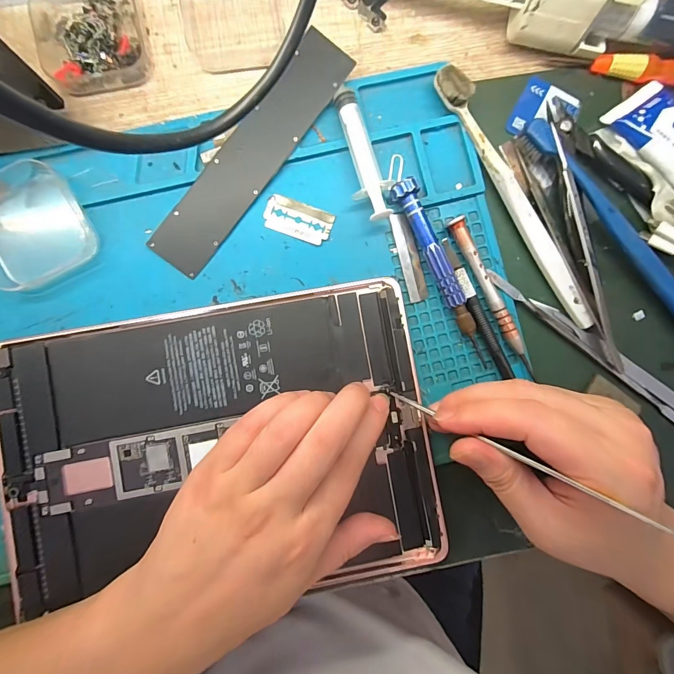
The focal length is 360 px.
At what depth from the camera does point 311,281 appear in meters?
0.23

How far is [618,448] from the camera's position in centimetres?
15.7

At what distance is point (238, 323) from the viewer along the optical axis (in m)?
0.22

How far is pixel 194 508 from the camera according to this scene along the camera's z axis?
0.607 ft

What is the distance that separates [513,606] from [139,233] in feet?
4.33

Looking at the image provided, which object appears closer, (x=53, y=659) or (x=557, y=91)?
(x=53, y=659)

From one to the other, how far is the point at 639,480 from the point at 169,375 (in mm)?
240

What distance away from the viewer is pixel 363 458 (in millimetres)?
201

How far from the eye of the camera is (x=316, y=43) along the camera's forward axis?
0.21 m

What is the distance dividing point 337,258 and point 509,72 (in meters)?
0.17

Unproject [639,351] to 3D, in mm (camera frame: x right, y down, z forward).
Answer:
(202, 9, 239)

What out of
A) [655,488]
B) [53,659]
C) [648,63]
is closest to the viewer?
[655,488]

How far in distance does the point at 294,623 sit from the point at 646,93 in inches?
18.96

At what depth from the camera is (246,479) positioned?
0.590 ft

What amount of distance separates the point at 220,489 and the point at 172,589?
45 millimetres

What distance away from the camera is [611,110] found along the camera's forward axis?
0.23 metres

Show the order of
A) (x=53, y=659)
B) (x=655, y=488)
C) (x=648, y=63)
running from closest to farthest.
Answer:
1. (x=655, y=488)
2. (x=53, y=659)
3. (x=648, y=63)

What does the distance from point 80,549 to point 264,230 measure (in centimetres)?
21.8

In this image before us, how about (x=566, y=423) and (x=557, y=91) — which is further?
(x=557, y=91)

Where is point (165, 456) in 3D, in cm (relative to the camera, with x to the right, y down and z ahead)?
(-10.3, 7.1, 22.3)

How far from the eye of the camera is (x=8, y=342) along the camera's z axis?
219 mm

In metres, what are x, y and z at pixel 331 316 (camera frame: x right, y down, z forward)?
(-0.003, -0.013, 0.226)

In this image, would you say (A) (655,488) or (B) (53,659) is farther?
(B) (53,659)
